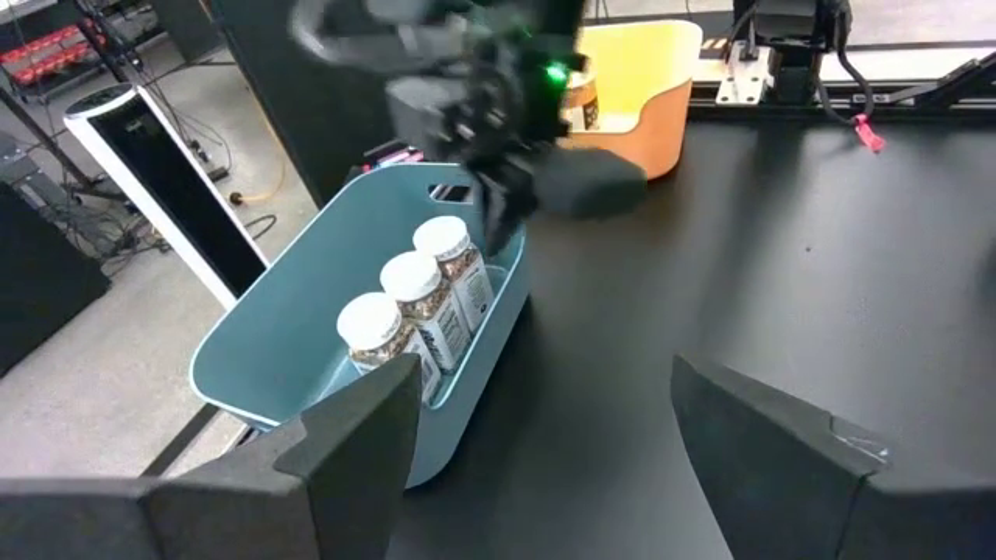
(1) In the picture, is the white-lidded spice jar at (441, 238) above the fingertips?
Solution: yes
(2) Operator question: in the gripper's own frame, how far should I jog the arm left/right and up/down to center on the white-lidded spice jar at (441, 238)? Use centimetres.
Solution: left: 6.2cm; down: 5.1cm
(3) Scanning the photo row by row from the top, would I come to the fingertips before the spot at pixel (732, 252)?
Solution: no
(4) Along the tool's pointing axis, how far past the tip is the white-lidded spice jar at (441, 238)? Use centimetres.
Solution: 30.8cm
